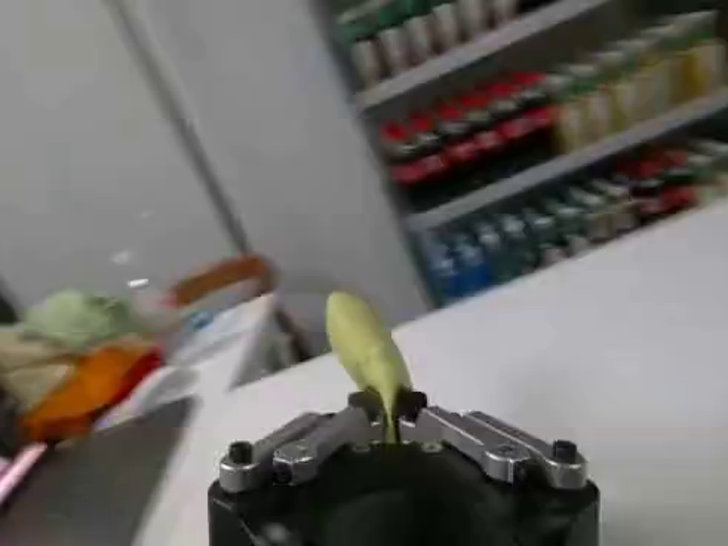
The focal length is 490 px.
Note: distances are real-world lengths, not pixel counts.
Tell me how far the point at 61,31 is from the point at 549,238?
180.7 centimetres

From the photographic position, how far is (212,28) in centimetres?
172.0

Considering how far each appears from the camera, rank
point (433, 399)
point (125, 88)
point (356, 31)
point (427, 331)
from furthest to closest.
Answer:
point (125, 88)
point (356, 31)
point (427, 331)
point (433, 399)

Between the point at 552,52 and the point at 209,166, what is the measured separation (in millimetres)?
1269

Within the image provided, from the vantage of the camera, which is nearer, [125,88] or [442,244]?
[442,244]

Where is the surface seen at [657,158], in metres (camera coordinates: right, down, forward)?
(0.806, -0.316, 1.350)

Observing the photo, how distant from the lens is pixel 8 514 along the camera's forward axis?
0.623 m

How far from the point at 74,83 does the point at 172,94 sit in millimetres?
364

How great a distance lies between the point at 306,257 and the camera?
2.008 m

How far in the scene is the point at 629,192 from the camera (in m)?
1.358

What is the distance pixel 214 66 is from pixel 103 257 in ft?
2.994

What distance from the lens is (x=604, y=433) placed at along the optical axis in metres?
0.373

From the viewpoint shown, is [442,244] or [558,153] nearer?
[558,153]

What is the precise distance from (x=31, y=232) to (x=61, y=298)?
138.6 centimetres

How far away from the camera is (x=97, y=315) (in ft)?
2.884

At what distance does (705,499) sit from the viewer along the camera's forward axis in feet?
0.976

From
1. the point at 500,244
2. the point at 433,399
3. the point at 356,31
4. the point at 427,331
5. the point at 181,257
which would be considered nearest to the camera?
the point at 433,399

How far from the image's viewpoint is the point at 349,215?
1.932m

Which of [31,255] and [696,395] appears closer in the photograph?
[696,395]

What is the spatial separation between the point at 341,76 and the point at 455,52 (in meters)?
0.312

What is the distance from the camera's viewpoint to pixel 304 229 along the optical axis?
1.963 metres

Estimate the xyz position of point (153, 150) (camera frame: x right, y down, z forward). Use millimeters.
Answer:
(-810, -470, 1868)

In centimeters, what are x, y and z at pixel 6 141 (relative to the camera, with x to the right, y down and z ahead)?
(-137.8, -50.6, 185.6)
